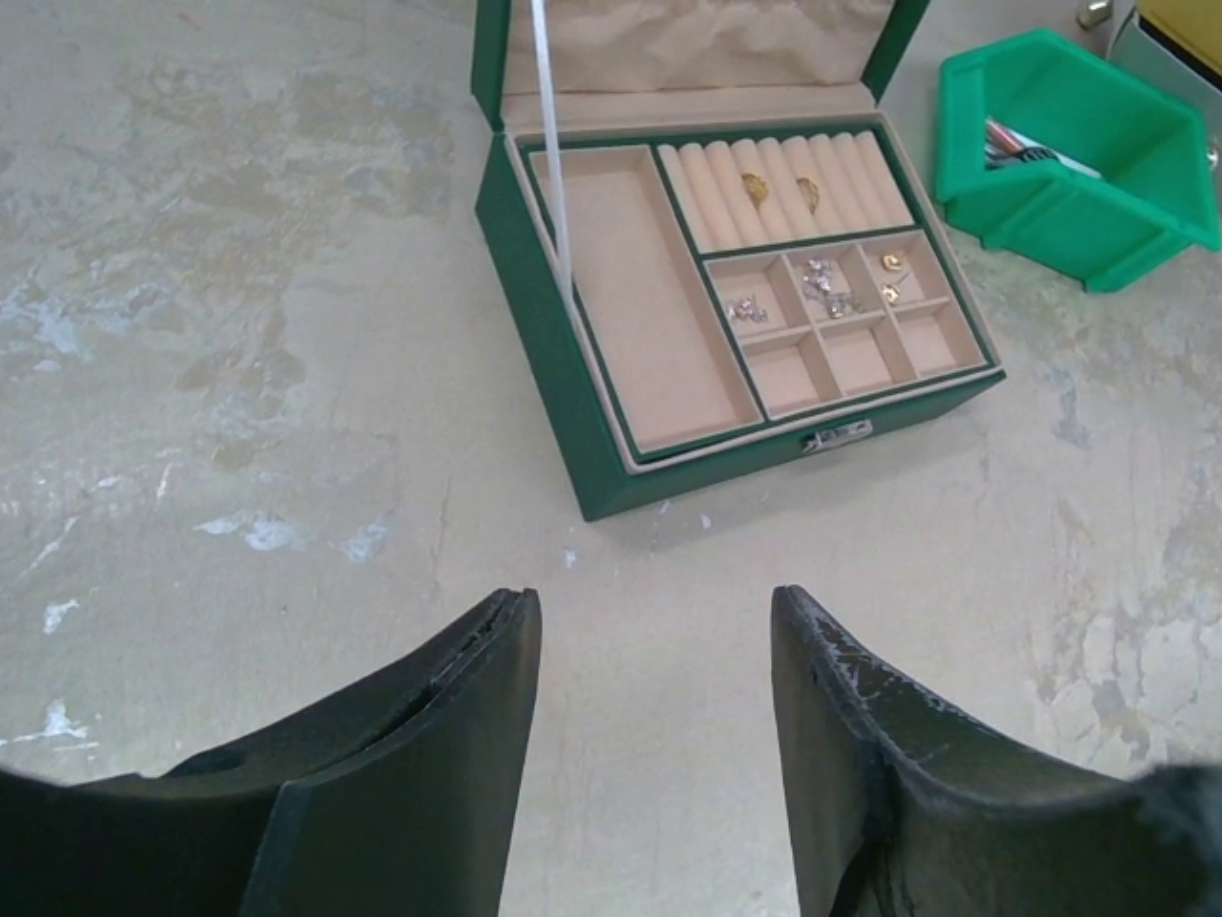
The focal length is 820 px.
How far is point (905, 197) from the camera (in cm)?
45.4
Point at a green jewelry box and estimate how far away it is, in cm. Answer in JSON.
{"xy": [764, 333], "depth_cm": 38.6}
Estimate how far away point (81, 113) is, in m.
0.352
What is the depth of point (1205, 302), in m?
0.629
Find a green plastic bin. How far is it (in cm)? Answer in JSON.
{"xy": [1096, 228], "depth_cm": 51.8}
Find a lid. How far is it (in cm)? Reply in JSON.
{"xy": [631, 46], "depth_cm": 37.3}
